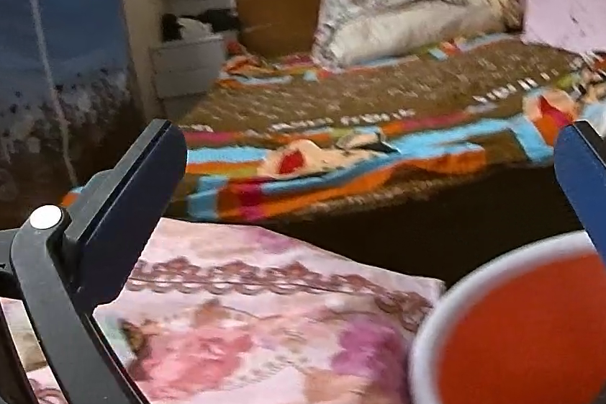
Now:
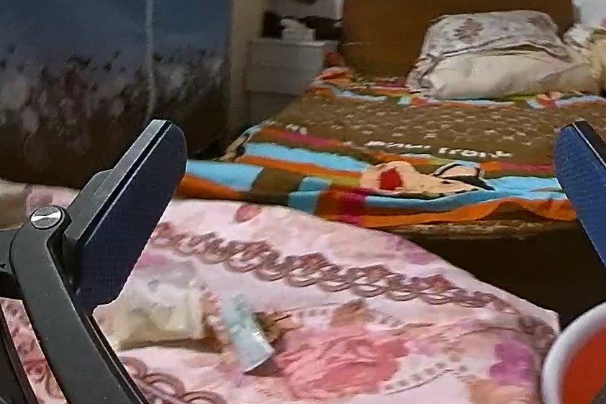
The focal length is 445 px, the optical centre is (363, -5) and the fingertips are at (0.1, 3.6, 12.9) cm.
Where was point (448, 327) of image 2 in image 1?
[293, 317]
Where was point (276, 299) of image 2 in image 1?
[143, 307]
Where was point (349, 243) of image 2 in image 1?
[210, 242]
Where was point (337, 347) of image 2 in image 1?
[194, 347]
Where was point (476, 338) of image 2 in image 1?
[322, 327]
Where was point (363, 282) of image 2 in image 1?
[219, 280]
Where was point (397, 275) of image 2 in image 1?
[253, 268]
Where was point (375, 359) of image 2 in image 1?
[222, 356]
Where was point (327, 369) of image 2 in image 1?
[182, 370]
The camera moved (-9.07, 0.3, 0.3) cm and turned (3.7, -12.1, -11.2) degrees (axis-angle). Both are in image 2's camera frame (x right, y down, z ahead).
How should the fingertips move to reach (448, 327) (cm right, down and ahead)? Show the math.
Same point in image 1: (293, 317)
Lens distortion: too large to triangulate
Depth by eye ≈ 21.5 cm
Right of the camera ≈ 5.2 cm
Down from the camera ≈ 20.6 cm
Offset = (right, down, depth) - fingertips = (5.2, 20.6, 21.5) - (0.1, 3.6, 12.9) = (5.1, 17.0, 8.6) cm
Between the fingers? no
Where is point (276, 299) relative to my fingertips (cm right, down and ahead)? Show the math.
Same point in image 1: (143, 307)
Lens distortion: too large to triangulate
Depth by eye ≈ 24.8 cm
Right of the camera ≈ -6.0 cm
Down from the camera ≈ 20.8 cm
Offset = (right, down, depth) - fingertips = (-6.0, 20.8, 24.8) - (0.1, 3.6, 12.9) = (-6.1, 17.2, 11.9) cm
Between the fingers? no
